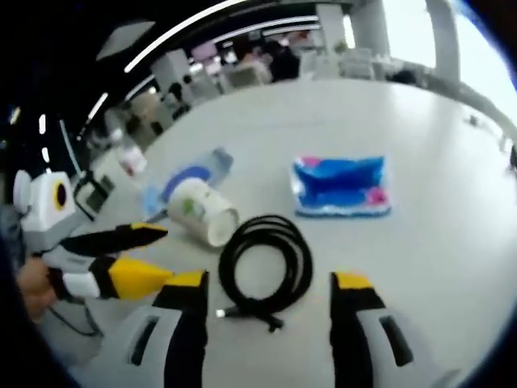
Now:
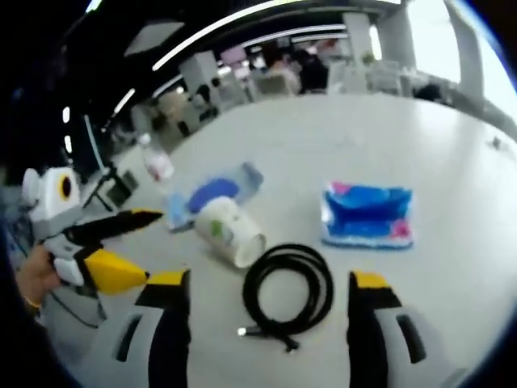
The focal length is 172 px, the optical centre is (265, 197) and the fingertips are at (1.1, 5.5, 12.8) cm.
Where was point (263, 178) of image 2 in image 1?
[233, 160]
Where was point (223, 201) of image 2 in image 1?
[194, 181]
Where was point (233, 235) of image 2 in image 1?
[204, 211]
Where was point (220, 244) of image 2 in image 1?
[192, 222]
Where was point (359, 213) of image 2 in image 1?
[332, 183]
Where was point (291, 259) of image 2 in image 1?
[266, 234]
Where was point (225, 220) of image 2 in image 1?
[197, 197]
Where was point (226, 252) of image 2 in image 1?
[199, 231]
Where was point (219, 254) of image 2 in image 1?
[193, 235]
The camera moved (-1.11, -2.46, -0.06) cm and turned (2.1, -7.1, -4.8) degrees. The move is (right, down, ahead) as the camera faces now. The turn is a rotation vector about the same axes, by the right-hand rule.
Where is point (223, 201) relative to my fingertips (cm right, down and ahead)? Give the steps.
Same point in image 1: (194, 181)
Lens distortion: too large to triangulate
Depth by eye ≈ 22.2 cm
Right of the camera ≈ -5.6 cm
Down from the camera ≈ 0.6 cm
Offset = (right, down, depth) − fingertips = (-5.6, 0.6, 22.2) − (1.1, 5.5, 12.8) = (-6.7, -4.9, 9.4) cm
Between the fingers? no
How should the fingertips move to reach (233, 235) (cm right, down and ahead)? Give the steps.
Same point in image 1: (204, 211)
Lens distortion: small
With the camera's turn undone = (204, 211) rotated by (-2.1, 7.1, 4.8) degrees = (226, 213)
Parallax in y = 213 − 235 = -22 px
Pixels from centre = 213 − 197 = 16 px
Depth = (focal length × move down − pixels from centre × move ahead) / parallax = (172 × (-2.46) − 16 × (-0.06)) / (-22) = (-423.12 − (-0.96)) / (-22) = -422.16 / (-22) = 19.2 cm
Right of the camera ≈ -3.8 cm
Down from the camera ≈ 4.4 cm
Offset = (right, down, depth) − fingertips = (-3.8, 4.4, 19.2) − (1.1, 5.5, 12.8) = (-4.9, -1.1, 6.4) cm
Between the fingers? no
